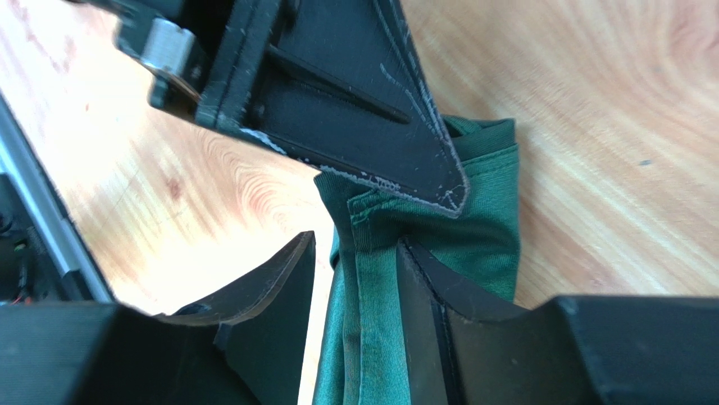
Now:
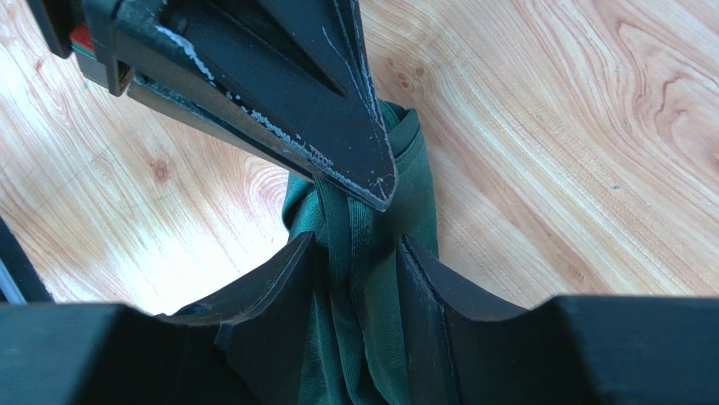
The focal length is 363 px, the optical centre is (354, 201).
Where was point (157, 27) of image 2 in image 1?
moved
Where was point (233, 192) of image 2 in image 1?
[229, 204]
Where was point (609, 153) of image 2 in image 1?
[634, 116]
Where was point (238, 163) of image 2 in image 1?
[230, 175]
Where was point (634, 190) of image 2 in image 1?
[674, 164]
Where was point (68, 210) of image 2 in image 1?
[119, 228]
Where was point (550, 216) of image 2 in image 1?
[552, 207]
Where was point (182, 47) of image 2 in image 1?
moved
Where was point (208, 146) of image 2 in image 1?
[205, 162]
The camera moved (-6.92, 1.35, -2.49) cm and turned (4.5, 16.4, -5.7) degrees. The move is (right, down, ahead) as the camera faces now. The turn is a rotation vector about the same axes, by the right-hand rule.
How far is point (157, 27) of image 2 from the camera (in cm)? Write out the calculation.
Same point in image 1: it moved, so can't triangulate
Estimated depth ~ 6.9 cm
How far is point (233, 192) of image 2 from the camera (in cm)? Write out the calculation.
Same point in image 1: (229, 204)
Lens distortion: small
Without the rotation = (229, 204) rotated by (-4.5, -16.4, 5.7) degrees = (94, 215)
Parallax in x = 94 - 233 = -139 px
Pixels from centre = 94 - 354 = -260 px
Depth = (focal length * move right - pixels from centre * move ahead) / parallax = (363 * (-6.92) - (-260) * (-2.49)) / (-139) = (-2511.96 - 647.4) / (-139) = -3159.36 / (-139) = 22.7 cm
